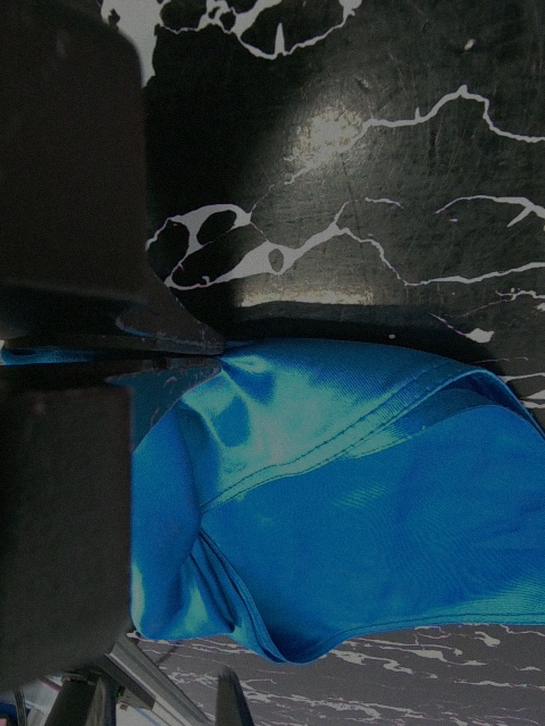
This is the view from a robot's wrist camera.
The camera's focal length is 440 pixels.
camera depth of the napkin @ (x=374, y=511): 7.6 inches
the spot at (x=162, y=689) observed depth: 19.6 inches
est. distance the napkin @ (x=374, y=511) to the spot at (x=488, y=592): 3.1 inches
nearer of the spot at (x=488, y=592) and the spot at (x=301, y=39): the spot at (x=301, y=39)
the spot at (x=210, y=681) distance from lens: 17.4 inches
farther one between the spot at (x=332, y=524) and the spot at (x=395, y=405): the spot at (x=332, y=524)
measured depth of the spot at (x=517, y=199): 4.2 inches
